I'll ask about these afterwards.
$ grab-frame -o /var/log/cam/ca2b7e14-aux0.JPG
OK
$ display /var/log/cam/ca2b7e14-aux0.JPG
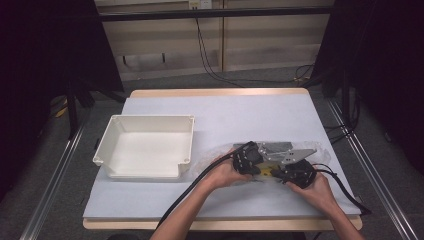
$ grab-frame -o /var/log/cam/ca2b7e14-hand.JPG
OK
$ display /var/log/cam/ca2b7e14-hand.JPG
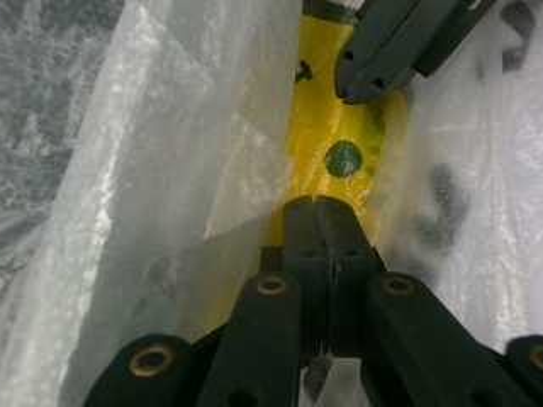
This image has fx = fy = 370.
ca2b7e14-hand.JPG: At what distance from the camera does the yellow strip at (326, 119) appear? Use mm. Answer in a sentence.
It's roughly 130 millimetres from the lens.
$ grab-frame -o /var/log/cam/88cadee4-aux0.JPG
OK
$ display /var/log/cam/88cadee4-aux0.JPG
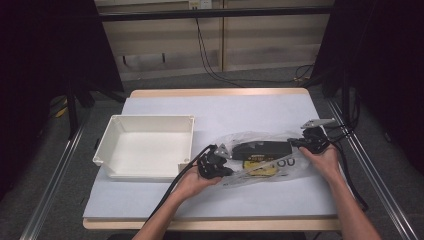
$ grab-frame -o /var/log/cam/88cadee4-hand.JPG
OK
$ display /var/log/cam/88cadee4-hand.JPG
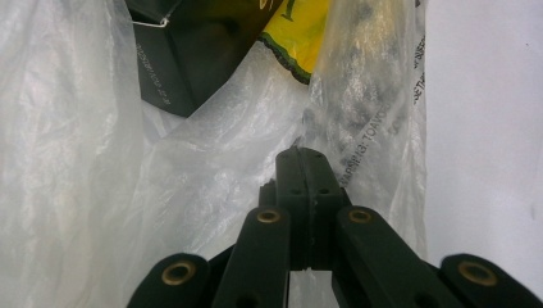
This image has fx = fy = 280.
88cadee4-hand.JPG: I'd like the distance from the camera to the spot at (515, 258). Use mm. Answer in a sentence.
The depth is 113 millimetres.
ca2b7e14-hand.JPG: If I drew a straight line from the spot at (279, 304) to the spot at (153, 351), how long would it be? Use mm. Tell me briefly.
Around 23 millimetres.
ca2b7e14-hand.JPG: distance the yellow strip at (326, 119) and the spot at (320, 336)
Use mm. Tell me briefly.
Straight line: 78 millimetres.
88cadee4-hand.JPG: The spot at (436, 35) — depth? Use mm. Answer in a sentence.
It's roughly 149 millimetres from the lens.
